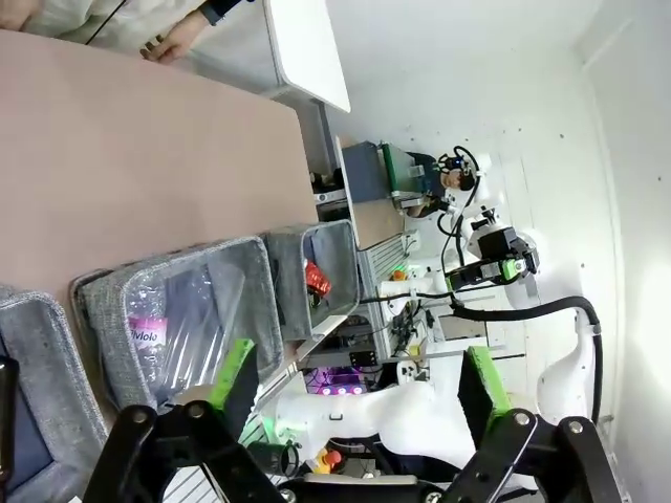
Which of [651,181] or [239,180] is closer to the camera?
[239,180]

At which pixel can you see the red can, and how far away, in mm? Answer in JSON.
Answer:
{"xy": [318, 280], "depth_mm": 862}

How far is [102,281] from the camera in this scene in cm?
35.3

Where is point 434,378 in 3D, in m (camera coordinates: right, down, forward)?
(0.548, 0.673, 1.982)

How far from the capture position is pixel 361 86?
3618mm

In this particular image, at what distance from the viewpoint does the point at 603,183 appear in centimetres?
294.3

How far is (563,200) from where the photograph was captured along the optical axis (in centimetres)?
313.5

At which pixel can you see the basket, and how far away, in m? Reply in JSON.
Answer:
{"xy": [338, 252], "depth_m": 0.954}

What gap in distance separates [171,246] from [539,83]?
364.8cm

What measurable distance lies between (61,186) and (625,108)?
331.1 cm

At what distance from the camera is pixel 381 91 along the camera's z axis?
356.2 cm

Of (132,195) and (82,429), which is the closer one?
(82,429)

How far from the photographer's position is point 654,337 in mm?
2263

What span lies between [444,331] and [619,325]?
85.59 inches

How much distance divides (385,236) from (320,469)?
1.70m

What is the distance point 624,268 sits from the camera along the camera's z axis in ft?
9.45

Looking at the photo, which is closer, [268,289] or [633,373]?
[268,289]

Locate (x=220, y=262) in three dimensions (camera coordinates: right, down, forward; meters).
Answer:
(-0.183, 0.009, 0.587)

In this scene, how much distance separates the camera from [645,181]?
2158mm
